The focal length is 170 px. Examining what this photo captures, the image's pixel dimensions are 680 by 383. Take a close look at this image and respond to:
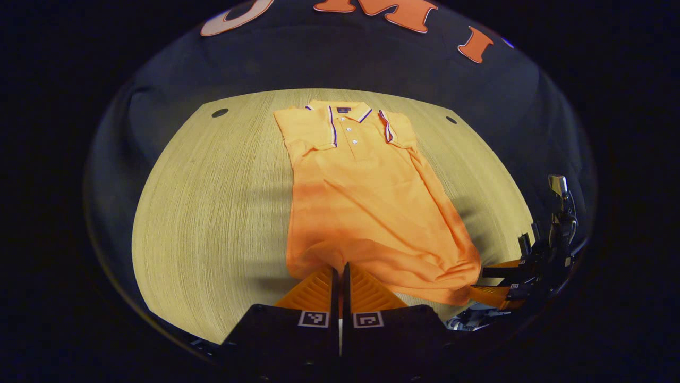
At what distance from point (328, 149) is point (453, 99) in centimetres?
74.8

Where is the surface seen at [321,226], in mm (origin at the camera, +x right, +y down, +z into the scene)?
(-24, 47, 220)

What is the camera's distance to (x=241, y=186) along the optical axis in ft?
0.803

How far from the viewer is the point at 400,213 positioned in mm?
242

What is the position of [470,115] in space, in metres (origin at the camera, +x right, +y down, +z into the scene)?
(0.735, -0.502, 0.629)

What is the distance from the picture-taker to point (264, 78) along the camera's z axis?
16.15 inches

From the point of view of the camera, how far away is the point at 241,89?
42.1 centimetres

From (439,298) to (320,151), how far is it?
1.113ft

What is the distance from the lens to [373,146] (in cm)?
33.3

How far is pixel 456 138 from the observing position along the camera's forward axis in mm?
435

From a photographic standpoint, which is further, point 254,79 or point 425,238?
point 254,79

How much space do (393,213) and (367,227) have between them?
50 mm

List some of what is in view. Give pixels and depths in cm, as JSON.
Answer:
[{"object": "orange polo shirt", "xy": [366, 207], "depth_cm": 24.2}, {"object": "pale wood-grain counter", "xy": [212, 213], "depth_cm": 21.1}]

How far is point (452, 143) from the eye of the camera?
406 millimetres

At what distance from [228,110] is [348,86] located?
0.429 meters

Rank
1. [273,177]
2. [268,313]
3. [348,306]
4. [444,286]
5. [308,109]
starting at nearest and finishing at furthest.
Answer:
[268,313]
[348,306]
[444,286]
[273,177]
[308,109]

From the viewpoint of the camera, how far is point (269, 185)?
252 millimetres
